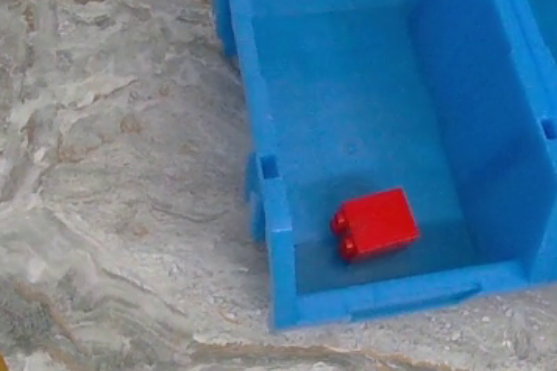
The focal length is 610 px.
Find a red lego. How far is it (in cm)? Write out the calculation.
Pixel: (376, 223)
Edges: (340, 235), (411, 212)
Size in the image = √((411 - 340)² + (235 - 212)²) = 75 px
Physical size ≈ 4.4 cm
Depth = focal length × physical size / size in the image = 610 × 4.4 / 75 = 35.8 cm
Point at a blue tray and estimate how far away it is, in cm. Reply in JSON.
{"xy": [479, 44], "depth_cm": 35.2}
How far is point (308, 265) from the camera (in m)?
0.378
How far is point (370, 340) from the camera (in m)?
0.367
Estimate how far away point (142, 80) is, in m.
0.424
